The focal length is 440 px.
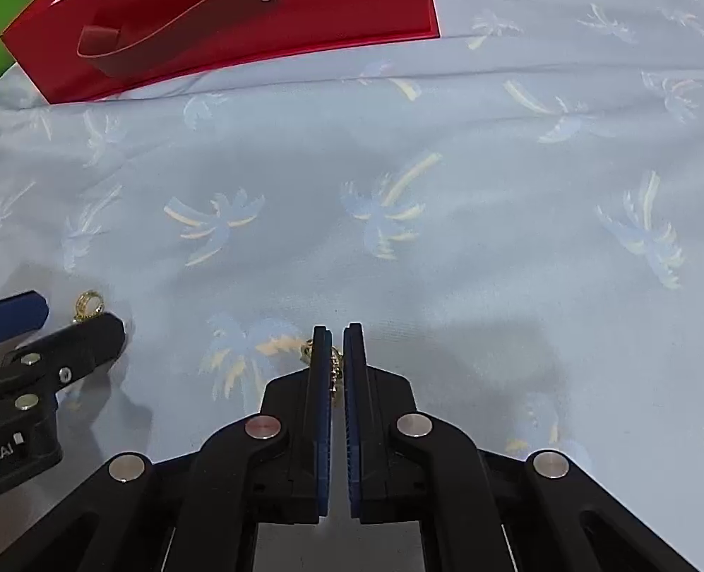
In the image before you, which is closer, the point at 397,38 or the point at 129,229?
the point at 129,229

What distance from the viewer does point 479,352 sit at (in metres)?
0.136

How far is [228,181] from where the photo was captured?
19.6cm

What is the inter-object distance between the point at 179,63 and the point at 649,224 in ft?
0.969

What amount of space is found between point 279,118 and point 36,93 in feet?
1.055

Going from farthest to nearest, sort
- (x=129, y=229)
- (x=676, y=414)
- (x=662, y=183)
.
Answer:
(x=129, y=229) > (x=662, y=183) > (x=676, y=414)

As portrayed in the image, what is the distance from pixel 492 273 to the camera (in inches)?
5.85

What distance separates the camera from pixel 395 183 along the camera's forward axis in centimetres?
17.6

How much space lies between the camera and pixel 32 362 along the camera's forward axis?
0.106m

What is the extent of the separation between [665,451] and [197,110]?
26.6 centimetres

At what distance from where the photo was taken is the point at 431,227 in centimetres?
16.3

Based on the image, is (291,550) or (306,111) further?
(306,111)

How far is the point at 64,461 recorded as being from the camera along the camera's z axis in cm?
13.6

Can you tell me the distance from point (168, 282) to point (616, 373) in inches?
6.79

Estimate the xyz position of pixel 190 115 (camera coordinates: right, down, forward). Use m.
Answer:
(-0.091, -0.094, 0.221)

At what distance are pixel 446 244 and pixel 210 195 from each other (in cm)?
11.1

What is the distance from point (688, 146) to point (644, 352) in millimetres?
115

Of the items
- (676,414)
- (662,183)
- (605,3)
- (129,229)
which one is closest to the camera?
(676,414)

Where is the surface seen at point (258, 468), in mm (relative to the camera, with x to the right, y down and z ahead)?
(-17, 34, 76)

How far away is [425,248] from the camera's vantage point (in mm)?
159

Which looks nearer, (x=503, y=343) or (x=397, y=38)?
(x=503, y=343)

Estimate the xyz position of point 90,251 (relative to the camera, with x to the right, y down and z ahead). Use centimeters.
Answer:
(-13.1, -1.4, 19.2)

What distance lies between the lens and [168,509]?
6.8 centimetres
